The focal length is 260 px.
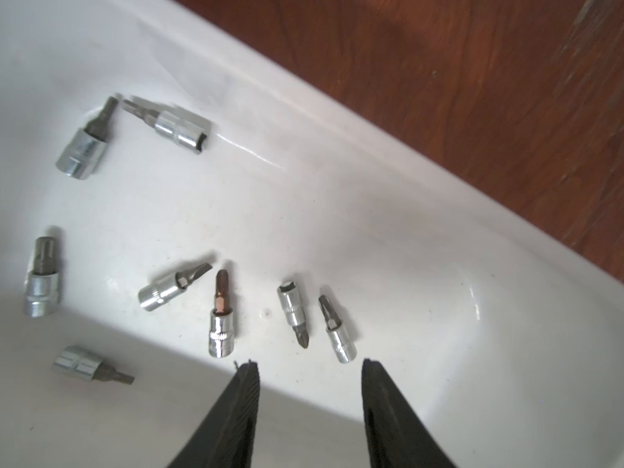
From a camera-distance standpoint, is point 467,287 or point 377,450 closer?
point 377,450

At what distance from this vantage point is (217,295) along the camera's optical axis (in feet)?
0.42

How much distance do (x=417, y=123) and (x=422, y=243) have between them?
5.4 cm

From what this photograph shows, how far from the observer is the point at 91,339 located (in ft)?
0.43

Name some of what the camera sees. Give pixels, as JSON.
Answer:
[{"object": "white storage box", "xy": [396, 162]}]

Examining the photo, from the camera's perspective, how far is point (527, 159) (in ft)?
0.43

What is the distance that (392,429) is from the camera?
7.0cm

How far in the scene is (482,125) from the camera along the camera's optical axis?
12.7 centimetres

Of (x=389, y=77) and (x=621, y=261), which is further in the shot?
(x=621, y=261)

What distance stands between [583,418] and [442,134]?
0.12 m

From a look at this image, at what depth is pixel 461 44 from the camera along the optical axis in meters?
0.12

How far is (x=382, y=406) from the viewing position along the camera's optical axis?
0.08m

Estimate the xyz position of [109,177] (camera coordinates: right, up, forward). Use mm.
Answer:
(-89, 23, 115)

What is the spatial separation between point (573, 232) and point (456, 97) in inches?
3.89

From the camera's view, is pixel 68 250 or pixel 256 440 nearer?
pixel 68 250

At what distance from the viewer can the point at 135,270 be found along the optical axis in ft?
0.41

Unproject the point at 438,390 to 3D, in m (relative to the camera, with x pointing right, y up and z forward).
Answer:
(0.074, -0.085, 0.154)

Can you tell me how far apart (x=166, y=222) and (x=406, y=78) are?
12.7cm
